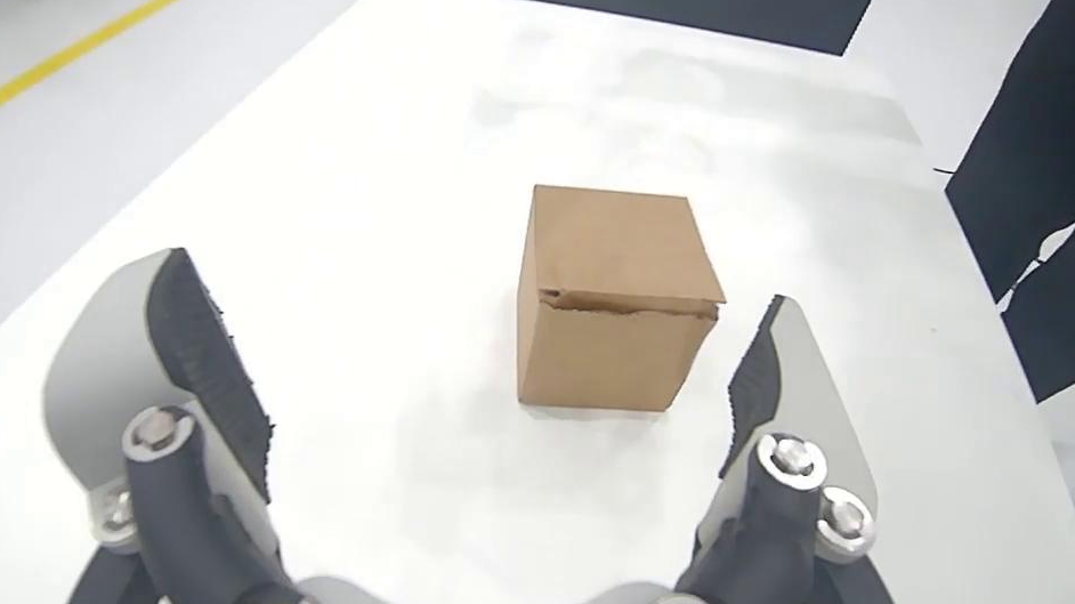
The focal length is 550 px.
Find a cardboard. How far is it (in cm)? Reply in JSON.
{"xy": [619, 297], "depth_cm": 23.2}
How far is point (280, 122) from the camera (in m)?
0.455
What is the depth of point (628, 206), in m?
0.275
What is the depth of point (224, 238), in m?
0.364
